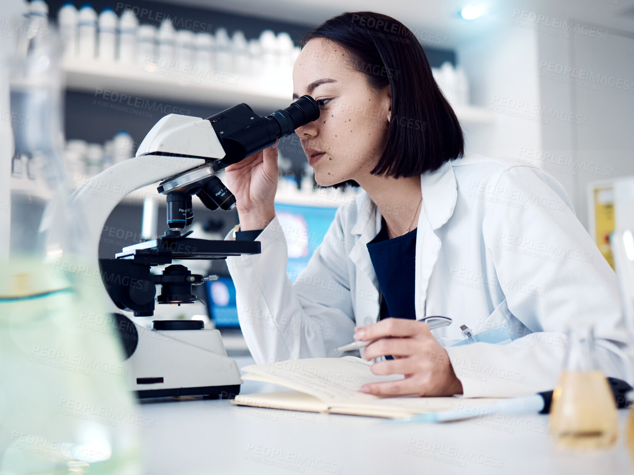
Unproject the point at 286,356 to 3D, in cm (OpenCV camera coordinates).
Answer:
(-7, 29, 132)

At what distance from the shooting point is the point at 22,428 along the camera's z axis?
29cm

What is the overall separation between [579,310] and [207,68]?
2.28 m

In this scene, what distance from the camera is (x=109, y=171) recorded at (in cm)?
75

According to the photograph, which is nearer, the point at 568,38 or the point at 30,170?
the point at 30,170

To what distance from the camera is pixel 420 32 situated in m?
3.44

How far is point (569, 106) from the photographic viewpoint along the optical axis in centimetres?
326

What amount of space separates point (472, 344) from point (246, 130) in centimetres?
51

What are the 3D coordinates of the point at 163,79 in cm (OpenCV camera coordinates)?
(-73, -75, 260)

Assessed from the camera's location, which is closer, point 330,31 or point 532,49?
point 330,31

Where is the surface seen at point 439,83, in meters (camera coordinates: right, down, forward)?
(0.74, -0.92, 3.29)

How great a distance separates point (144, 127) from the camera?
2.99m

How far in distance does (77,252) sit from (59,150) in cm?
7

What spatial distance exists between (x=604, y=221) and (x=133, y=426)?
3.43m

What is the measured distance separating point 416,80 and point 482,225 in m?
0.42

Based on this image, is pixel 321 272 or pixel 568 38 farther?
pixel 568 38

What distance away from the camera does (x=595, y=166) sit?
3342 millimetres

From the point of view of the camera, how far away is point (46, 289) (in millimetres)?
307

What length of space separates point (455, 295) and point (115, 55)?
7.06ft

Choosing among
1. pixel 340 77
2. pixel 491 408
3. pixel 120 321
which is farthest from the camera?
pixel 340 77

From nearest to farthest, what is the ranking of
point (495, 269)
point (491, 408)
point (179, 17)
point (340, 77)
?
point (491, 408) → point (495, 269) → point (340, 77) → point (179, 17)

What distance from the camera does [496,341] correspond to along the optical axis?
1.05 meters

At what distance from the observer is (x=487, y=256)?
44.0 inches
